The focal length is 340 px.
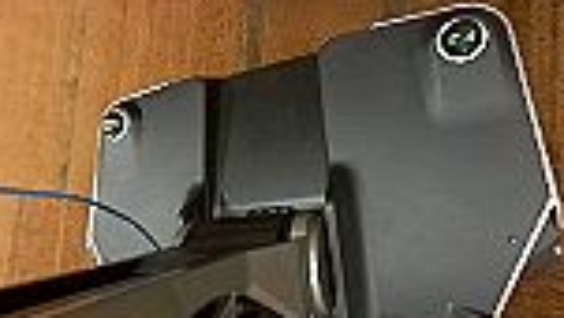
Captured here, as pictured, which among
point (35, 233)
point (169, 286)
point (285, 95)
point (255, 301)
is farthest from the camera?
point (35, 233)

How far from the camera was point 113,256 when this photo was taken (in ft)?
1.78

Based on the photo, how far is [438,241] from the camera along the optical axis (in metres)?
0.36

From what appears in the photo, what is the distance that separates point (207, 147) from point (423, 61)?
322mm

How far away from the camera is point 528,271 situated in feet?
1.16

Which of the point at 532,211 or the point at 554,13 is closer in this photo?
the point at 532,211

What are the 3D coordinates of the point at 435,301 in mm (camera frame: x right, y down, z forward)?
(160, 148, 345)

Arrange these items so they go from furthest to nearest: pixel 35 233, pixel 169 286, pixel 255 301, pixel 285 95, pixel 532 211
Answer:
pixel 35 233, pixel 285 95, pixel 532 211, pixel 255 301, pixel 169 286

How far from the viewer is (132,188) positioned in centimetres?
55.2

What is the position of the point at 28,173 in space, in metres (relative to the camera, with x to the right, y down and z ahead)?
(-0.829, 0.049, 1.123)

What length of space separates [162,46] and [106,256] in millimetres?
611

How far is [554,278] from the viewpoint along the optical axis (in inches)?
21.27

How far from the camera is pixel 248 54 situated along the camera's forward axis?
32.40 inches

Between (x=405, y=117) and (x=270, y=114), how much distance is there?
7.98 inches

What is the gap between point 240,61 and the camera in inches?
32.71

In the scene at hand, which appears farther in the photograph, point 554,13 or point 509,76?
point 554,13

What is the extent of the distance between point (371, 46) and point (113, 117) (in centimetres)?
43.1

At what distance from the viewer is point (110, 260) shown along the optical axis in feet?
1.79

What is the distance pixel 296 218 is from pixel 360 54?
0.24 m

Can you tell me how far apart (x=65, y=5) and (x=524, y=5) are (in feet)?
4.23

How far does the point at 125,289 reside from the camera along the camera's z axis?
15.8 centimetres

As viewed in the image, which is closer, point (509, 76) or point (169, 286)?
point (169, 286)

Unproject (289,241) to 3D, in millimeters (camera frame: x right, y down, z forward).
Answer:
(7, 80, 326)
